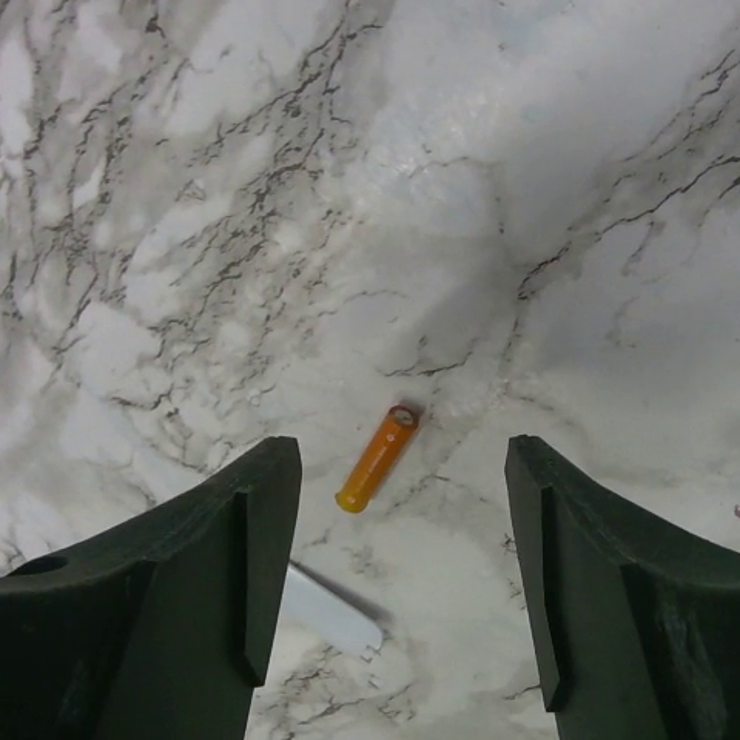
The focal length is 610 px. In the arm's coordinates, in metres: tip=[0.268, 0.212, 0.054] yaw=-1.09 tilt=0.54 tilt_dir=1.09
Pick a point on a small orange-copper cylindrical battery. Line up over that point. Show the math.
Small orange-copper cylindrical battery: at (398, 427)
Spot straight below the gripper: (448, 387)
Error right in the image ~ -0.013 m
Error up in the image ~ -0.012 m
Image right, in the arm's axes = (cos(yaw), sin(yaw)) = (cos(-1.09), sin(-1.09)) = (0.462, -0.887)
Image up, in the arm's axes = (-sin(yaw), cos(yaw)) = (0.887, 0.462)
Move = error right * image right + error up * image up = -0.013 * (0.462, -0.887) + (-0.012) * (0.887, 0.462) = (-0.017, 0.006) m
New position = tip + move = (0.268, 0.212) + (-0.017, 0.006) = (0.251, 0.218) m
Length of the move = sqrt((-0.017)**2 + 0.006**2) = 0.018 m
Already lined up (within 0.02 m)? 0.018 < 0.02, so yes
